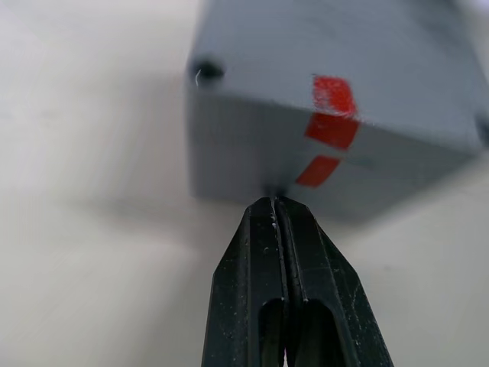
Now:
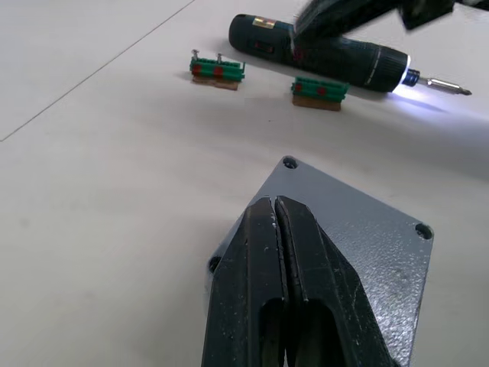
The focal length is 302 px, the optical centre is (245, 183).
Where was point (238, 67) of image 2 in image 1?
out of view
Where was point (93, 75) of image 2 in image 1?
out of view
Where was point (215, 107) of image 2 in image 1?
out of view
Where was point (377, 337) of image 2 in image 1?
on the gripper
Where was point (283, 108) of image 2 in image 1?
out of view
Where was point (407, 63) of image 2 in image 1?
out of view
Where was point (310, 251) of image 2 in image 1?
on the gripper
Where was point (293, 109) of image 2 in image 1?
out of view
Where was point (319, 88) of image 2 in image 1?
out of view
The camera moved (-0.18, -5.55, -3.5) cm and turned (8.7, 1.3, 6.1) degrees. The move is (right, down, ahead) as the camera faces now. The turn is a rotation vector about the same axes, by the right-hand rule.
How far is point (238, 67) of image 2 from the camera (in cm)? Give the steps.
In image 1: out of view, so can't triangulate
Depth by eye ≈ 26.0 cm
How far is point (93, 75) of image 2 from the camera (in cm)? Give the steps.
In image 1: out of view, so can't triangulate
Depth by eye ≈ 25.3 cm
